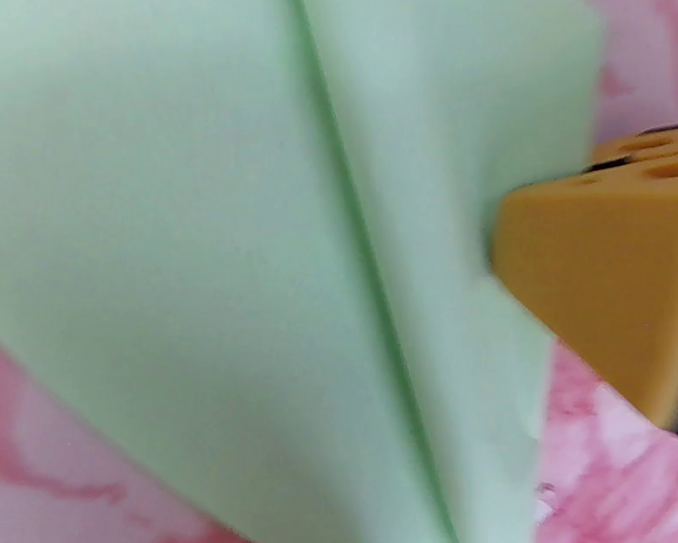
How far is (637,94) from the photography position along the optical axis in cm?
11.8

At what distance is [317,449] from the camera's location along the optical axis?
0.292 ft

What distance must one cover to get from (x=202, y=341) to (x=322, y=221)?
0.025 m

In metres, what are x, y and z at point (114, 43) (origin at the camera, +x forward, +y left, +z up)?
(0.070, 0.031, 0.031)

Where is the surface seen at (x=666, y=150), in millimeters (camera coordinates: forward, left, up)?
(86, -55, 21)

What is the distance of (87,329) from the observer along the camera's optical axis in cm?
7.2

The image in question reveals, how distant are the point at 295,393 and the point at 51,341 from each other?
0.037m

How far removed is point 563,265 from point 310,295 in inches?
1.49

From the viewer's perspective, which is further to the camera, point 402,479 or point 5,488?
point 402,479

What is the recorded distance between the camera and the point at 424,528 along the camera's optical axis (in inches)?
3.93

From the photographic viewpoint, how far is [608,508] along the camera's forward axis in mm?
127

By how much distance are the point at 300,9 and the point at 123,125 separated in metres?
0.031

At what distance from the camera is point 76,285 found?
0.234 ft

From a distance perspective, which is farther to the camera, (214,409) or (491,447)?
(491,447)

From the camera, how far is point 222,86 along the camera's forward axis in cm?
7.8

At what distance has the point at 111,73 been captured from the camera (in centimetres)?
7.1

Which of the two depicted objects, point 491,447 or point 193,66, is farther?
point 491,447

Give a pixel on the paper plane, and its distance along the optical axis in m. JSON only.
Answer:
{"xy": [204, 208], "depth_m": 0.078}
